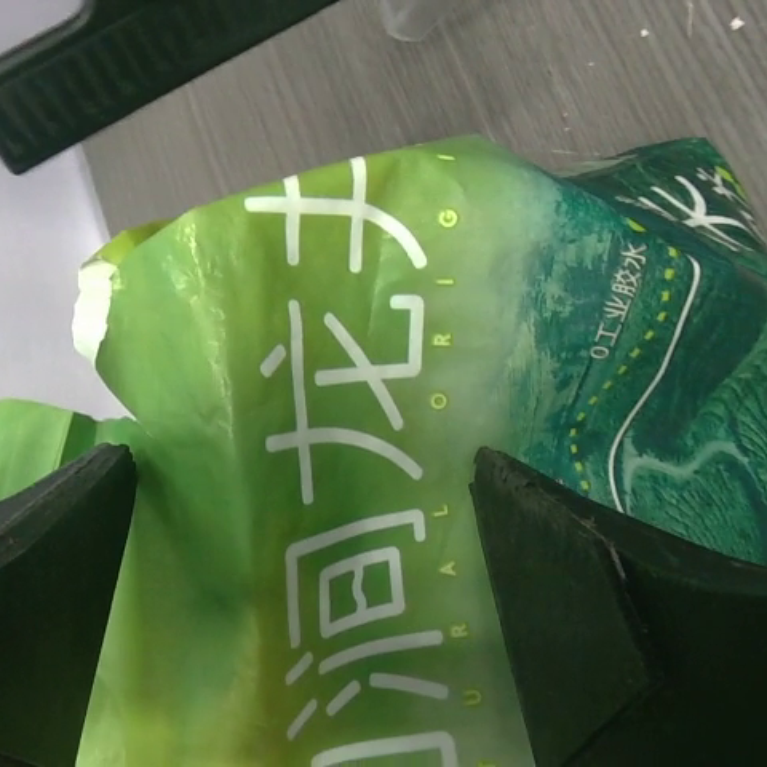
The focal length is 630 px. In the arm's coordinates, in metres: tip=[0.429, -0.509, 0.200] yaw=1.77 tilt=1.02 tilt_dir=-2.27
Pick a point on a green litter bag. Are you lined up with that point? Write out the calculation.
Green litter bag: pixel (313, 342)
Where the gripper would land if lowered straight down: (303, 463)
Gap right in the image ≈ 0.015 m
Gap up in the image ≈ 0.030 m
Image right, in the arm's axes = (cos(yaw), sin(yaw)) = (cos(1.77), sin(1.77)) = (-0.198, 0.980)
Image up, in the arm's axes = (-sin(yaw), cos(yaw)) = (-0.980, -0.198)
Move = gap right × image right + gap up × image up = 0.015 × (-0.198, 0.980) + 0.030 × (-0.980, -0.198) = (-0.032, 0.009) m
New position = tip + move = (0.429, -0.509) + (-0.032, 0.009) = (0.397, -0.500) m
Length of the move = √((-0.032)² + 0.009²) = 0.033 m
Lined up (within 0.02 m)? 0.033 ≥ 0.02, so no
